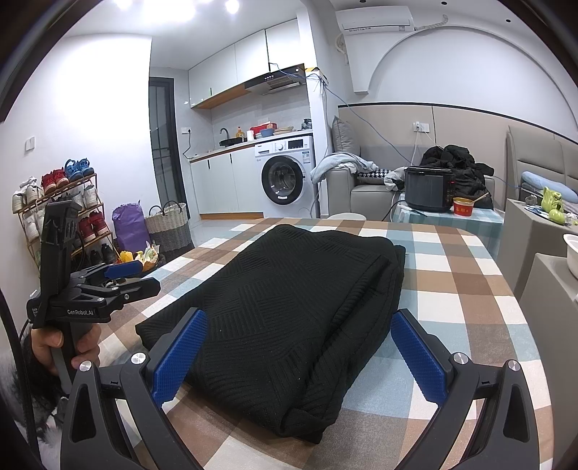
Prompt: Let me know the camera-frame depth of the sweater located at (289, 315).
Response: approx. 24.5 centimetres

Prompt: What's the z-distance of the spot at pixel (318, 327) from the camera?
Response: approx. 22.0 centimetres

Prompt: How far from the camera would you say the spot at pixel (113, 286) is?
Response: approx. 17.0 centimetres

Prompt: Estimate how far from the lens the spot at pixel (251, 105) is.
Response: approx. 234.8 centimetres

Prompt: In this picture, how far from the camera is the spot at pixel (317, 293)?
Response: approx. 28.1 centimetres

